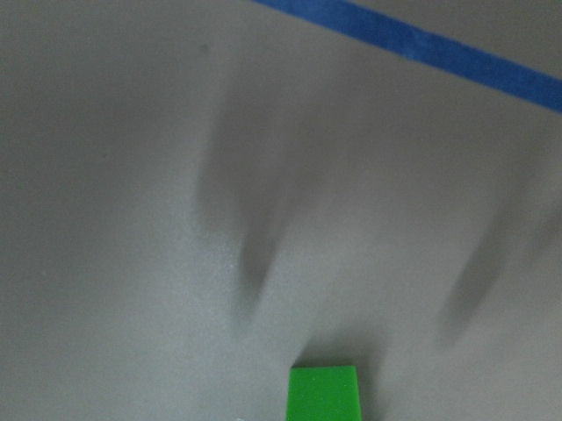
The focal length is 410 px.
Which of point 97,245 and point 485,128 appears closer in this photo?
point 485,128

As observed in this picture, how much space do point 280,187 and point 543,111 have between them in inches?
4.30

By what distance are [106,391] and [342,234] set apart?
0.531ft

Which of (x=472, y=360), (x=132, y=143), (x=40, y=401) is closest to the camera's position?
(x=132, y=143)

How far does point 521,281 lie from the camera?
0.617ft

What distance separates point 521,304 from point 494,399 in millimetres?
59

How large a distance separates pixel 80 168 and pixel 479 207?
176mm

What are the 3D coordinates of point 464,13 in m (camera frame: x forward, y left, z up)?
(0.148, -0.067, 0.072)

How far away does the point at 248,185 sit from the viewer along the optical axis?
0.588 ft

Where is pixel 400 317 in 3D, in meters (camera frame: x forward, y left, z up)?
(0.199, -0.058, -0.053)

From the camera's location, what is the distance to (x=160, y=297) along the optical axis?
204mm

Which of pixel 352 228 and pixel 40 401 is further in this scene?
pixel 40 401

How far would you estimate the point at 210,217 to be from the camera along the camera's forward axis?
7.32 inches

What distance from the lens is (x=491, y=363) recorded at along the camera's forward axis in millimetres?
205

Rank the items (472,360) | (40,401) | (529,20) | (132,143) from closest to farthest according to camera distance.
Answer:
(529,20), (132,143), (472,360), (40,401)

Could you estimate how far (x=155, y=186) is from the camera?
0.598 ft

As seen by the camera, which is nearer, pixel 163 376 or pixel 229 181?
pixel 229 181

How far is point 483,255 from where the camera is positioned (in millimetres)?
184

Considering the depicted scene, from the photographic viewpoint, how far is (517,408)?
0.214 meters

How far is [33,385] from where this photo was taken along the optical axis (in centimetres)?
22.9

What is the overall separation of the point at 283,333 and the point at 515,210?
0.123m

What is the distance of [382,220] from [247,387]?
0.119 meters

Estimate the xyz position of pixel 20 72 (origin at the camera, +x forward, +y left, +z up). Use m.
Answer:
(0.167, 0.108, 0.057)
